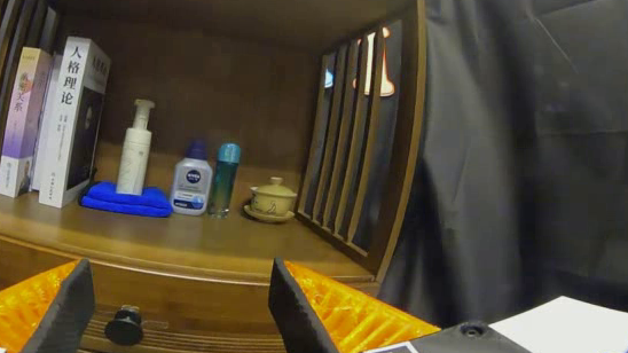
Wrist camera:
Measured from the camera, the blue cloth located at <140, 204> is 0.505 m away.
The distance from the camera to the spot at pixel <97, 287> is 0.310 m.
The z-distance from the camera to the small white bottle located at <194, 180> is 0.575 m.
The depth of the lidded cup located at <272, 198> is 0.634 m.
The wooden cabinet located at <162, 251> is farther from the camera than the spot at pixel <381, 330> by 0.279 m.
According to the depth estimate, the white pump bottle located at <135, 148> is 0.542 m from the camera.
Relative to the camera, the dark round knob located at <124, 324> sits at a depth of 0.286 m.
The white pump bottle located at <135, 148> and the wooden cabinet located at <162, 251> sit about 0.246 m from each other.
